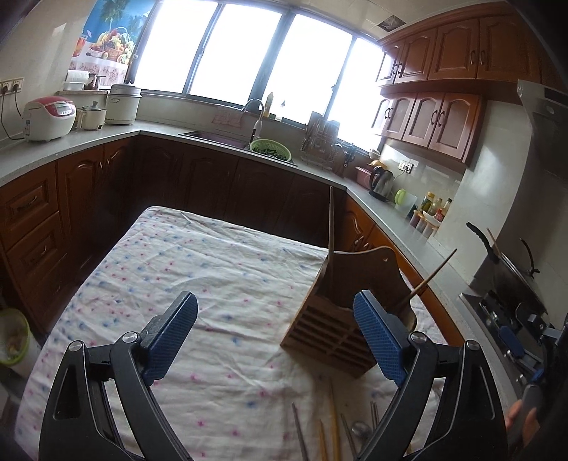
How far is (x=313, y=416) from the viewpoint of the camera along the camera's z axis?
20.1 cm

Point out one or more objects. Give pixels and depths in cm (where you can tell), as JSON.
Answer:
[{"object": "red-and-white rice cooker", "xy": [50, 119]}, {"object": "kettle", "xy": [382, 183], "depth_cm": 140.5}, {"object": "big white pot", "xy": [123, 104], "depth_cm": 102.9}, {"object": "sink faucet", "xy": [258, 126], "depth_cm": 154.1}, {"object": "green colander", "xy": [271, 149], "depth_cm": 156.9}, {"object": "cloth-covered counter", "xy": [213, 270], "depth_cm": 39.0}]

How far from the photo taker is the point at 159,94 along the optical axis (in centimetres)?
150.7

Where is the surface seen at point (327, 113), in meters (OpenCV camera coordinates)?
(0.503, -1.106, 1.778)

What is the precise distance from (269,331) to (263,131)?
166.8 centimetres

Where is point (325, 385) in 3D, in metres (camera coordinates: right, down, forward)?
(0.073, 0.215, 0.248)

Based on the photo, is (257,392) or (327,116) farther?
(327,116)

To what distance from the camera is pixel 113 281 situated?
0.276m

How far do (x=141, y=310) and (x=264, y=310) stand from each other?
0.644 feet

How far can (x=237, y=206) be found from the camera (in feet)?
4.647

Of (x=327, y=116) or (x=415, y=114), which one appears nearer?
(x=415, y=114)

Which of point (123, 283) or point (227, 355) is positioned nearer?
point (227, 355)

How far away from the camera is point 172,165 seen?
1.247 meters

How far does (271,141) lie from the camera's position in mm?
1567

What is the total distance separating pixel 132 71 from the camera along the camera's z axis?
53.79 inches

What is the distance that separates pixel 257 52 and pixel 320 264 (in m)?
1.994

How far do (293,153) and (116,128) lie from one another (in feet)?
4.543

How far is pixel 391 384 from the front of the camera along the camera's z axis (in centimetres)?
26.1
